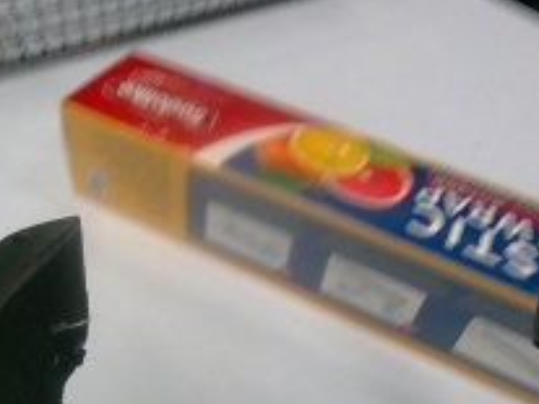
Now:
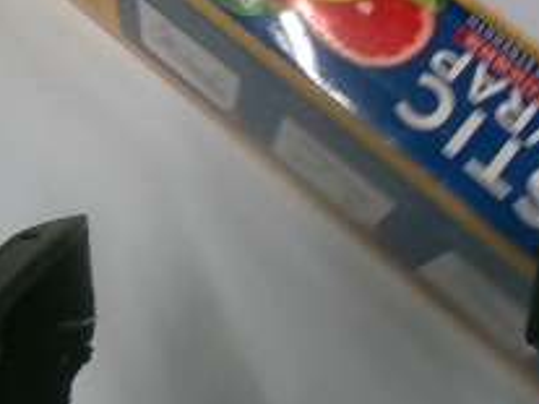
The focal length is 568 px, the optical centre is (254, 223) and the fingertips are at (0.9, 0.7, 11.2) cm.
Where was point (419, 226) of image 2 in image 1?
[446, 305]
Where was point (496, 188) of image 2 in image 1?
[487, 261]
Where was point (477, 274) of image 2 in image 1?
[498, 328]
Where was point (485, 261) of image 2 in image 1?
[501, 314]
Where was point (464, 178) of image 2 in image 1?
[464, 259]
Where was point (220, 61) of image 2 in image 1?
[277, 227]
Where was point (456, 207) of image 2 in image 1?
[468, 275]
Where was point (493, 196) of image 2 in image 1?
[487, 266]
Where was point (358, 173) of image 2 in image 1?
[393, 279]
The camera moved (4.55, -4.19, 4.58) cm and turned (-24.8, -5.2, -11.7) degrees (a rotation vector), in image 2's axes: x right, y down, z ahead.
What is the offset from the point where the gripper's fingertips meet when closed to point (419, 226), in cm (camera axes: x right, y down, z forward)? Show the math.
Same point in image 1: (446, 305)
Lens distortion: small
Without the rotation = (446, 305) rotated by (24.8, 5.2, 11.7) degrees = (514, 100)
Parallax in y = 100 - 226 = -126 px
Pixels from centre = 100 - 223 = -123 px
Depth = (focal length · move down - pixels from centre · move ahead) / parallax = (568 · (-4.19) - (-123) · 4.58) / (-126) = (-2379.92 - (-563.34)) / (-126) = -1816.58 / (-126) = 14.4 cm
Right of the camera = (x - centre x) · depth / focal length = (419 - 254) · 14.4 / 568 = 4.2 cm
Down from the camera = (y - centre y) · depth / focal length = (226 - 223) · 14.4 / 568 = 0.1 cm
From the fingertips = (right, down, depth) - fingertips = (4.2, 0.1, 14.4) - (0.9, 0.7, 11.2) = (3.3, -0.6, 3.2) cm
Is that point where the fingertips would close? no
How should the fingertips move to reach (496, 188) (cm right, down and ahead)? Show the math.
Same point in image 1: (487, 261)
Lens distortion: small
Without the rotation = (487, 261) rotated by (24.8, 5.2, 11.7) degrees = (576, 62)
Parallax in y = 62 - 188 = -126 px
Pixels from centre = 62 - 223 = -161 px
Depth = (focal length · move down - pixels from centre · move ahead) / parallax = (568 · (-4.19) - (-161) · 4.58) / (-126) = (-2379.92 - (-737.38)) / (-126) = -1642.54 / (-126) = 13.0 cm
Right of the camera = (x - centre x) · depth / focal length = (496 - 254) · 13.0 / 568 = 5.5 cm
Down from the camera = (y - centre y) · depth / focal length = (188 - 223) · 13.0 / 568 = -0.8 cm
From the fingertips = (right, down, depth) - fingertips = (5.5, -0.8, 13.0) - (0.9, 0.7, 11.2) = (4.6, -1.5, 1.8) cm
Is that point where the fingertips would close? no
